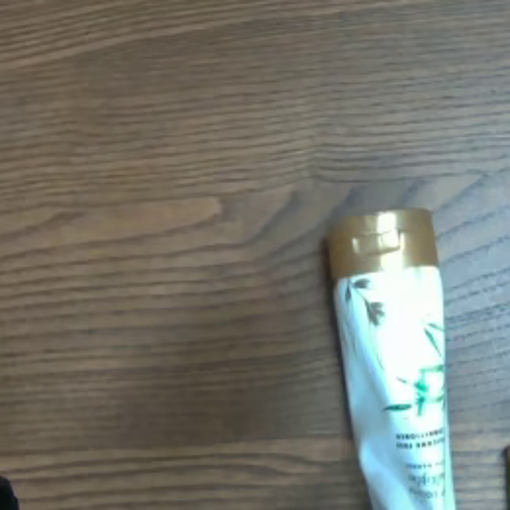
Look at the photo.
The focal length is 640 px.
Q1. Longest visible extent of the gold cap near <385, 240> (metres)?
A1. About 0.046 m

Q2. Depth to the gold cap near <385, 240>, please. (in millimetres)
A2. About 267 mm

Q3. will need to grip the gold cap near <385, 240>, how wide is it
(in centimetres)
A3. About 2.4 cm

